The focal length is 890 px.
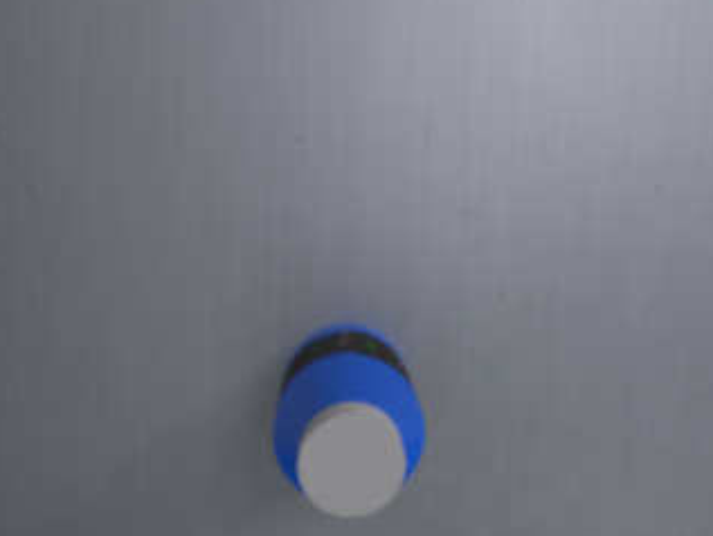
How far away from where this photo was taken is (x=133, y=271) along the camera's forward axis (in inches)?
13.23

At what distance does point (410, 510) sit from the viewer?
1.146 feet

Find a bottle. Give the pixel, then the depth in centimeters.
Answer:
(347, 420), 24.6 centimeters

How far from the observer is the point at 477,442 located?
34.7 cm

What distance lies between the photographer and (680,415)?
13.72 inches

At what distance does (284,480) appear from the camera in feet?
1.137

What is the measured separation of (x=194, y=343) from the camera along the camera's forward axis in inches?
13.37
